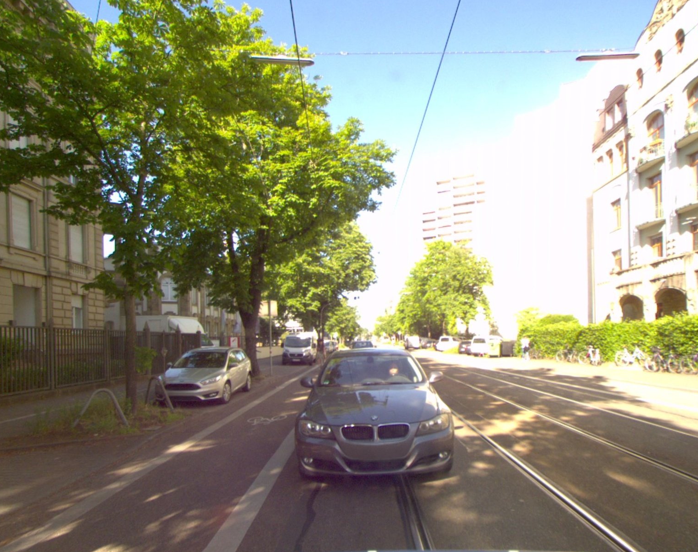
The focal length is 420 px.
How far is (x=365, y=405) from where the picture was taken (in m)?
4.63

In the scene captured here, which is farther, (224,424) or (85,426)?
(224,424)

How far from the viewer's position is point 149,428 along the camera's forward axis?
785 cm

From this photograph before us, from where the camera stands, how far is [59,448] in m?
6.65

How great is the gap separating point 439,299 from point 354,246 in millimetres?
12140

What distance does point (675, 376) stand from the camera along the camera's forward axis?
13952 millimetres

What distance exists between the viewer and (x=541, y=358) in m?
25.5

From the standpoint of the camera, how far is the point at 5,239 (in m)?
18.5

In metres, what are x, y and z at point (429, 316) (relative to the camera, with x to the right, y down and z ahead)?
(14.65, 7.37, 72.74)

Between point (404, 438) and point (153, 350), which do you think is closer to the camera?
point (404, 438)

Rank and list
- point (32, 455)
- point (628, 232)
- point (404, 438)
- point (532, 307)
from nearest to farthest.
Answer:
1. point (404, 438)
2. point (32, 455)
3. point (628, 232)
4. point (532, 307)

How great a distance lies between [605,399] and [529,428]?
4.48 m

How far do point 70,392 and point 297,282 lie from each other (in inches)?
854

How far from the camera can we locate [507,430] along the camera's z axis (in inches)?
270

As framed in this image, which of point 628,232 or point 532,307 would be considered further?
point 532,307

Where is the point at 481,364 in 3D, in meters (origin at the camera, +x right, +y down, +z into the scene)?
(8.43, 5.55, 25.20)

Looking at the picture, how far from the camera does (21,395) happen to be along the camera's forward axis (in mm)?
11175

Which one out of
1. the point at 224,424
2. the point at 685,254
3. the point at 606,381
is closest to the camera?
the point at 224,424

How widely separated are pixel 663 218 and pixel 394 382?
24.5 meters

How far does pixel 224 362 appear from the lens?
38.8ft

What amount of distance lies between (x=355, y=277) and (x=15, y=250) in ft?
117

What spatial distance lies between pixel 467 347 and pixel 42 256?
104ft

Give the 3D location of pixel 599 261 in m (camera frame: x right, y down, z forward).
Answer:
(18.52, -0.98, 30.06)
